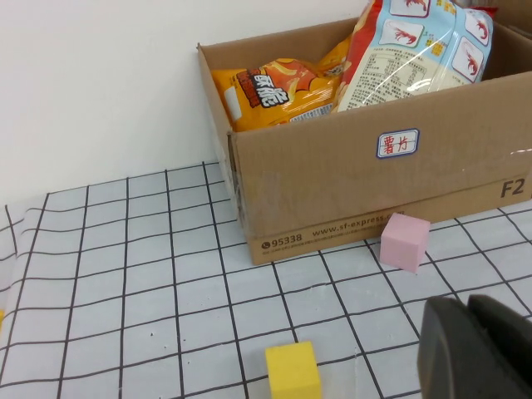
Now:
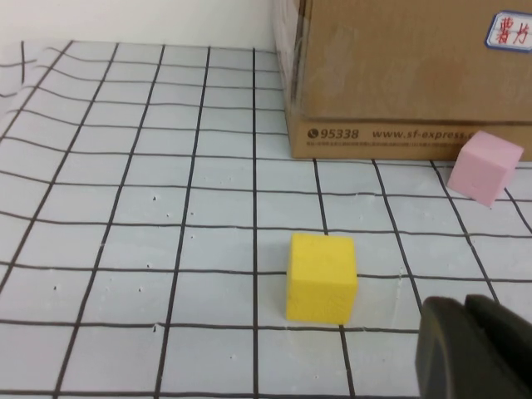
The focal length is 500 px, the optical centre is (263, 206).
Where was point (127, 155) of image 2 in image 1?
[120, 297]
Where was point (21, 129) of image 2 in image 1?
[29, 297]
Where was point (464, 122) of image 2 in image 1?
[380, 210]
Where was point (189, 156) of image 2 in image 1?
[171, 285]
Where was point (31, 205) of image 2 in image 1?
[55, 367]
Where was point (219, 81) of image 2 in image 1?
[180, 204]
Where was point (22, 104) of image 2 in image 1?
[23, 273]
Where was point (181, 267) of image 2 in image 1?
[186, 392]
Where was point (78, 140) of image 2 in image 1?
[77, 294]
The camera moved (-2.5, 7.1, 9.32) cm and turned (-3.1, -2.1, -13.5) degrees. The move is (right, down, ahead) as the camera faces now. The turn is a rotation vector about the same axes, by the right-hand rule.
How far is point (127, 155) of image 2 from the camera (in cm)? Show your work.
Match in image 1: (120, 297)
Lens distortion: small
Corrected for the turn = (120, 297) rotated by (3.1, 2.1, 13.5) degrees = (127, 236)
Disparity in y = 236 - 155 = 81 px
Pixels from centre = 236 - 206 = 30 px
Depth = (focal length × move down - pixels from centre × move ahead) / disparity = (500 × 7.1 - 30 × 9.32) / 81 = (3550 - 279.6) / 81 = 3270.4 / 81 = 40.4 cm
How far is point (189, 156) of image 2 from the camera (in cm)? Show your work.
Match in image 1: (171, 285)
Lens distortion: small
Corrected for the turn = (171, 285) rotated by (3.1, 2.1, 13.5) degrees = (178, 236)
Disparity in y = 236 - 156 = 80 px
Pixels from centre = 236 - 206 = 30 px
Depth = (focal length × move down - pixels from centre × move ahead) / disparity = (500 × 7.1 - 30 × 9.32) / 80 = (3550 - 279.6) / 80 = 3270.4 / 80 = 40.9 cm
